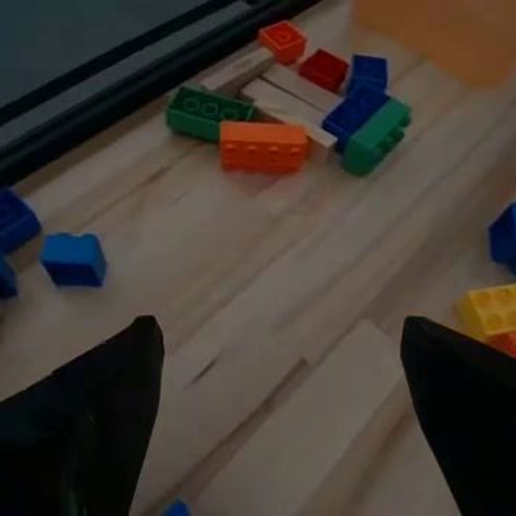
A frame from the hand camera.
Operator: Pick the item nearer the photo's right edge: the green brick at (201, 109) or the small blue brick at (73, 260)?
Robot: the green brick
Operator: Which way should the gripper drift, left or right, to bump into the small blue brick at (73, 260)?
Robot: left
Operator: Pushing a blind up over this picture from the bottom, which disappears first: the small blue brick at (73, 260) or the green brick at (201, 109)?
Robot: the small blue brick
Operator: If the picture were flipped upside down, would the small blue brick at (73, 260) be above the green brick at (201, 109)?
Robot: yes
Operator: Looking through the wrist camera, on which side of the gripper would you find the green brick at (201, 109): right or left?
Robot: left
